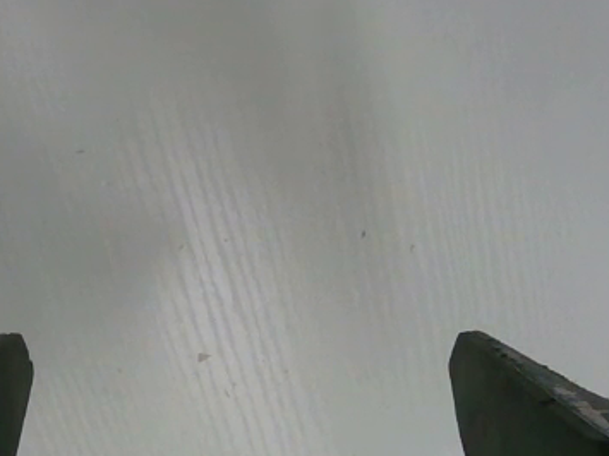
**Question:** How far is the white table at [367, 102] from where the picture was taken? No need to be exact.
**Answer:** 25cm

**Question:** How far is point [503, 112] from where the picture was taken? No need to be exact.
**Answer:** 28cm

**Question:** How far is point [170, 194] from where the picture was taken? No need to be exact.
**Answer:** 23cm

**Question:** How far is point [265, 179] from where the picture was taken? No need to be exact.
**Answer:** 24cm

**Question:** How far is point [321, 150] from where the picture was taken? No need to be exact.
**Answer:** 25cm

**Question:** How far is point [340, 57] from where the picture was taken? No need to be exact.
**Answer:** 25cm

